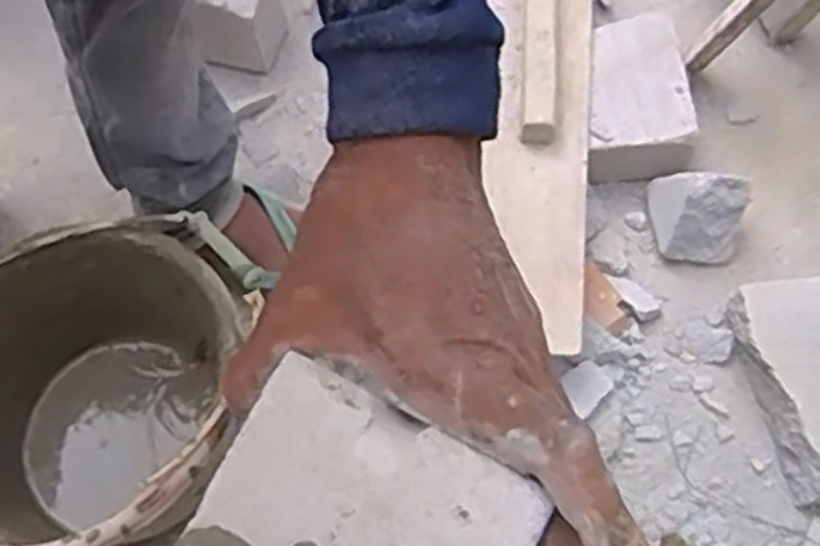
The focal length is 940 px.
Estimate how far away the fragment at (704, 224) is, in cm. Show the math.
Edges: (646, 200), (750, 200)
Physical span ≈ 10.4 cm
Apparent span = 750 − 646 = 104 px
Distance = focal length × physical span ÷ apparent span = 940 × 10.4 ÷ 104 = 94.0 cm
